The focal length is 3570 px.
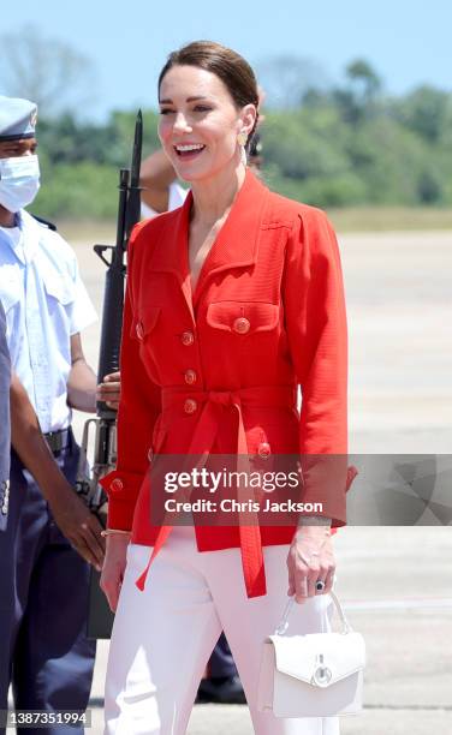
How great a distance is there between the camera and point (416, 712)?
12.6 m

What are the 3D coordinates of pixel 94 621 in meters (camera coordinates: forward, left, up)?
(9.70, 0.36, -0.69)

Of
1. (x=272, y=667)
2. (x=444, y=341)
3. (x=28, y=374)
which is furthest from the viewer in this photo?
(x=444, y=341)

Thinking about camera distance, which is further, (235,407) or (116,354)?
(116,354)

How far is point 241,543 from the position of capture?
7.82m

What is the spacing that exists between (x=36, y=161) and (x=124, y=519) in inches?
85.8

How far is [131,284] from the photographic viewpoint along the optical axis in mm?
8453

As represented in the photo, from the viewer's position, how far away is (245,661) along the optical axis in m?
7.95

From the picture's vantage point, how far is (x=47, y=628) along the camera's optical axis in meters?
10.0

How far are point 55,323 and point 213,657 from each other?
309 cm

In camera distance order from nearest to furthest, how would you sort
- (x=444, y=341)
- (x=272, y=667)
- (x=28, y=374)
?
(x=272, y=667) → (x=28, y=374) → (x=444, y=341)

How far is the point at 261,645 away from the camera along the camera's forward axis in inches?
310

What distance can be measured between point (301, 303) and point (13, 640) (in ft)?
7.80

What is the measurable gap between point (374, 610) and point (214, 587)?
25.7 feet

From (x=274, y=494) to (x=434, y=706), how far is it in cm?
489

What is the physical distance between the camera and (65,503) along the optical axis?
975 cm

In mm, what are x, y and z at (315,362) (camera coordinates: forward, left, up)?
(7758, -195, 12)

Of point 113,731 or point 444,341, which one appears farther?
point 444,341

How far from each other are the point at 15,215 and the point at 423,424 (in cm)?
1922

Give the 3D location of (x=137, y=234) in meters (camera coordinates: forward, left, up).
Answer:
(8.53, 0.21, 0.32)

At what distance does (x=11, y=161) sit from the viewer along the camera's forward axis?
406 inches

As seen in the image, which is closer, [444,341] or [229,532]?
[229,532]

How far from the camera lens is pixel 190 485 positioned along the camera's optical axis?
7996 mm
